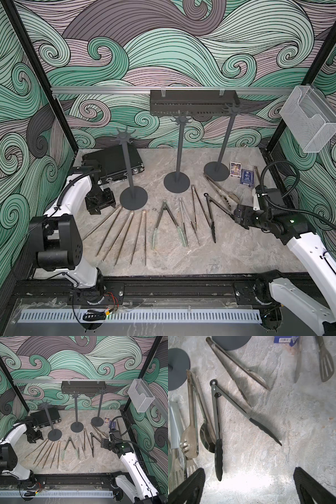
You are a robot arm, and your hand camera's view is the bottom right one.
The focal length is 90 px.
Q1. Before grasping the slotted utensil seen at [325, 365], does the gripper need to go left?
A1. no

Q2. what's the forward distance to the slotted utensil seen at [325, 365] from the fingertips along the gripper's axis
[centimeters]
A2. The fingertips would draw even with the slotted utensil seen at [325, 365] after a forward move of 21.3cm.

